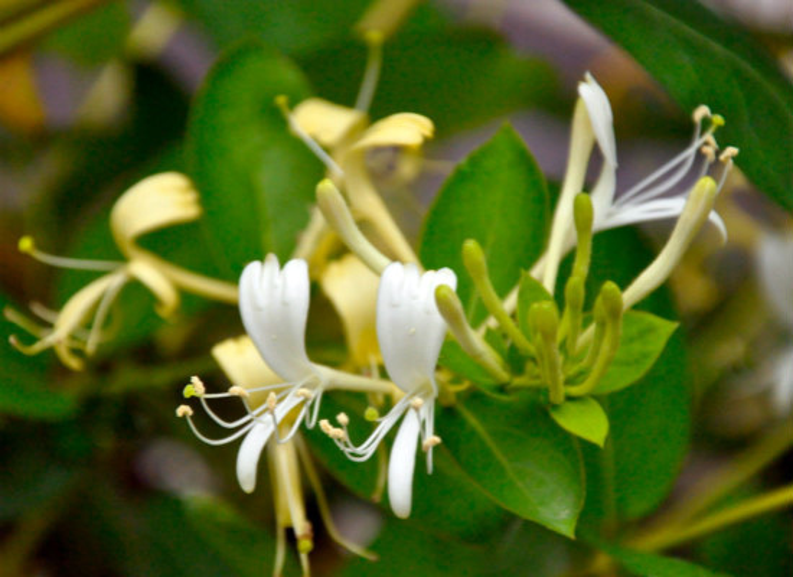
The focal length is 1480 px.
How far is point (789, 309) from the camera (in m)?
0.25
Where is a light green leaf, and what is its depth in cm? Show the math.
Position in the image: (250, 156)
Edges: (247, 43), (255, 257)
Size in pixels = sqrt((255 - 247)^2 + (257 - 43)^2) = 214 px
Actual size ≈ 3.3 cm
Distance from the camera = focal length * actual size / size in pixels = 1480 * 3.3 / 214 = 22.8 cm
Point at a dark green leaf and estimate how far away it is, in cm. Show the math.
Position in the image: (437, 75)
Edges: (304, 67), (555, 81)
Size in pixels = sqrt((555 - 304)^2 + (81 - 67)^2) = 251 px
Actual size ≈ 4.9 cm
Distance from the camera = focal length * actual size / size in pixels = 1480 * 4.9 / 251 = 28.9 cm
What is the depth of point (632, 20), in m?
0.21
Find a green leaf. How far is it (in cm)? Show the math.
Position in the image: (639, 404)
Edges: (633, 231), (636, 517)
Size in pixels = sqrt((636 - 633)^2 + (517 - 231)^2) = 286 px
Actual size ≈ 4.2 cm
Distance from the camera = focal length * actual size / size in pixels = 1480 * 4.2 / 286 = 21.7 cm
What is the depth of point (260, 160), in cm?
23.1
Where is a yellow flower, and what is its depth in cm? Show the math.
Position in the image: (136, 266)
Edges: (26, 352), (196, 194)
Size in pixels = sqrt((196 - 26)^2 + (352 - 194)^2) = 232 px
Actual size ≈ 3.4 cm
Distance from the camera = focal length * actual size / size in pixels = 1480 * 3.4 / 232 = 21.7 cm
